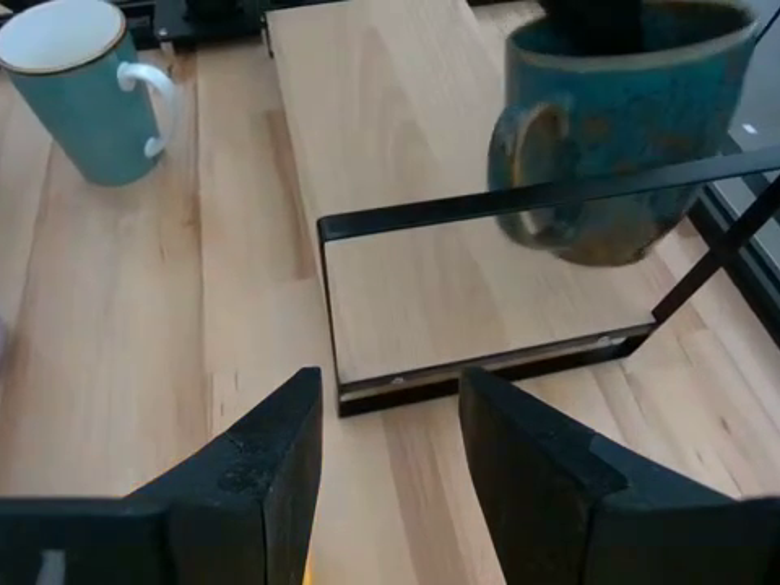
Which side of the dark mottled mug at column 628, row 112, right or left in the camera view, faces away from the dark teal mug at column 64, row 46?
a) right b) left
a
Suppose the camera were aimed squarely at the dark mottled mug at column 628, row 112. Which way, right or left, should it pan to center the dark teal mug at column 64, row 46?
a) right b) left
b
